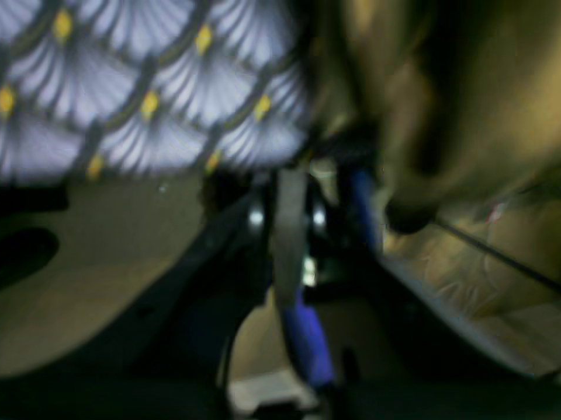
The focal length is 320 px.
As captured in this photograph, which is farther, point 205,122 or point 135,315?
point 205,122

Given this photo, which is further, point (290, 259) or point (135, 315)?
point (290, 259)

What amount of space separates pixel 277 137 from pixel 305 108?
0.015 m

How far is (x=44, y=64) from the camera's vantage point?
0.091 meters

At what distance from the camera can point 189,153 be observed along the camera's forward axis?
0.113 m

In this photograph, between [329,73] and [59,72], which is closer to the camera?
[59,72]

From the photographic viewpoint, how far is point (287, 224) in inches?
3.93

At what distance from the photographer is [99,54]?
0.094 meters

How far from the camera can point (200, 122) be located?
11.0 centimetres

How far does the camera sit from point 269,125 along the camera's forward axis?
11.8 cm

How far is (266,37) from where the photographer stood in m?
0.105

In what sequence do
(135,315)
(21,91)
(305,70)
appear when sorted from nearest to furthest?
(135,315) → (21,91) → (305,70)

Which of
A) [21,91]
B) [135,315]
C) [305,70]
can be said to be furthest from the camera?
[305,70]

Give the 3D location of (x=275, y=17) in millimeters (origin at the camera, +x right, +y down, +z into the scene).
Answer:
(-2, -63, 104)

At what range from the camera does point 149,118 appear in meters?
0.105

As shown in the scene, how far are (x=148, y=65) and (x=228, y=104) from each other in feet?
0.090

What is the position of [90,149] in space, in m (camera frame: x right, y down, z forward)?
(-0.062, -0.020, 0.103)

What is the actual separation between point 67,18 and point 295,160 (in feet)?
0.274

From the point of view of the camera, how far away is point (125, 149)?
4.20 inches

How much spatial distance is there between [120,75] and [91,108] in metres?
0.014

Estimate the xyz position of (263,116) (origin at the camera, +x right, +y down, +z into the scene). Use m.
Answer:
(-0.006, -0.034, 0.116)

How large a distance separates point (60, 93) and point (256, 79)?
0.061m
